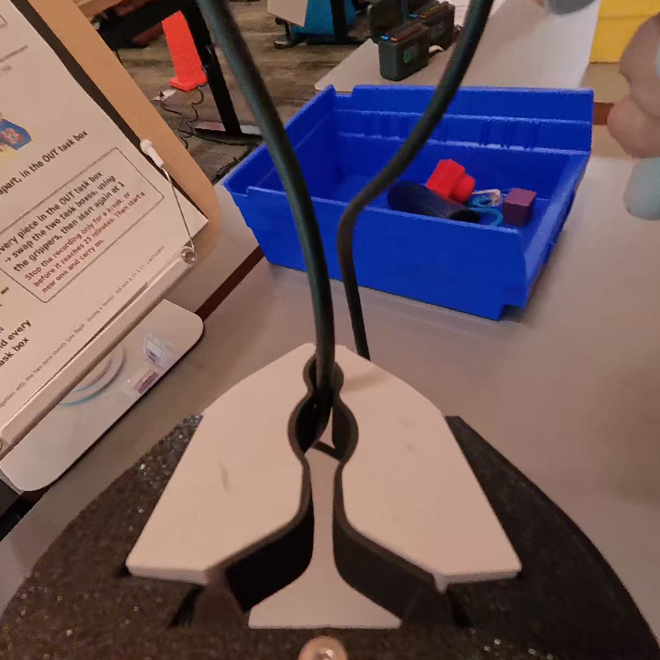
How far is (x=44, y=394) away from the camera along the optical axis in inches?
10.35

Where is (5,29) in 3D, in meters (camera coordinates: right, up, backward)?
(-0.211, 0.192, -0.293)

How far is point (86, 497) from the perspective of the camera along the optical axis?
32.5 centimetres

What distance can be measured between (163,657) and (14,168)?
13.22 inches

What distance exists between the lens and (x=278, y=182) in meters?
0.478

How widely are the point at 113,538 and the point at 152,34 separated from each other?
5210 millimetres

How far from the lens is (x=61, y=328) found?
0.281 m

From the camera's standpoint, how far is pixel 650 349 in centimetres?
32.5

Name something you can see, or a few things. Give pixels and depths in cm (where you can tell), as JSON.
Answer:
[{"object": "blue bin", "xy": [408, 255], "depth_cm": 36.0}, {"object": "purple cube", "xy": [519, 206], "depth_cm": 43.3}, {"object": "black cord", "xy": [298, 191]}, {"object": "grey table", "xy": [578, 423], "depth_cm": 29.4}]

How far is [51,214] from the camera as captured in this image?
29.4 centimetres

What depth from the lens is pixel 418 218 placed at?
323 mm

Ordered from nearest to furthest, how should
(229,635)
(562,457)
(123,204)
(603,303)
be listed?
(229,635) < (562,457) < (123,204) < (603,303)

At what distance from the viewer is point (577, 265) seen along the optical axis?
1.308ft

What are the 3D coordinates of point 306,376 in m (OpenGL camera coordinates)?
(-0.006, -0.013, -0.108)

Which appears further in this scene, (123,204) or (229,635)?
(123,204)

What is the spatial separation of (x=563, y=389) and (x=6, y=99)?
1.439ft

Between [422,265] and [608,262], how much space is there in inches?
7.20
